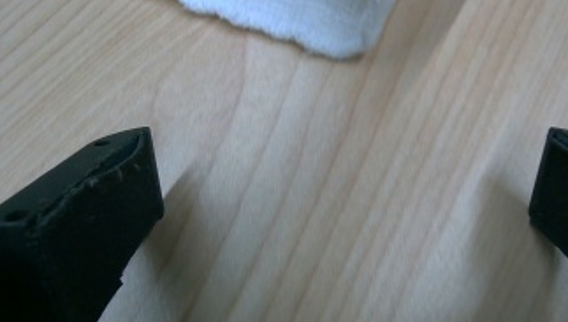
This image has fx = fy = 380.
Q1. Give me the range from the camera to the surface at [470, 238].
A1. Maybe 0.089 m.

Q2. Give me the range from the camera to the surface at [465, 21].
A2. Maybe 0.113 m.

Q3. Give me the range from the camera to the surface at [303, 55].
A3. Maybe 0.113 m.

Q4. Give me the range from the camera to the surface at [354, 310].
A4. Maybe 0.086 m.

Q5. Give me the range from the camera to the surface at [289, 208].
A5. Maybe 0.096 m.

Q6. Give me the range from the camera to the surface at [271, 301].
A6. Maybe 0.088 m.

